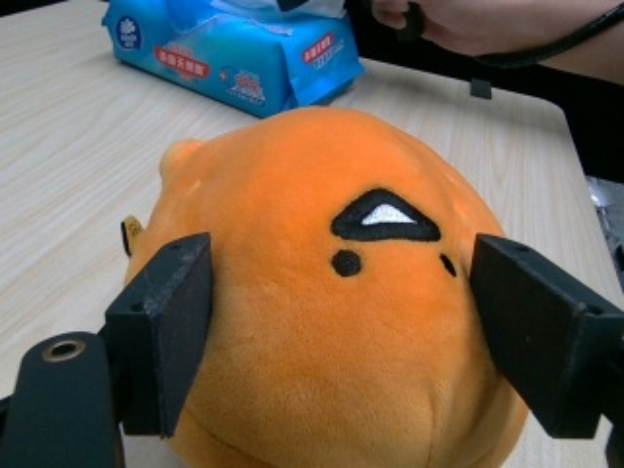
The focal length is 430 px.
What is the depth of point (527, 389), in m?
0.08
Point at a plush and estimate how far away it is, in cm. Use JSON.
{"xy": [348, 379], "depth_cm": 7.8}
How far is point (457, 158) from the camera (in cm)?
32.9
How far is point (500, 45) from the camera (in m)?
0.36
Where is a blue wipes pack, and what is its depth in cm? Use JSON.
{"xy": [272, 63], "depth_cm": 30.8}
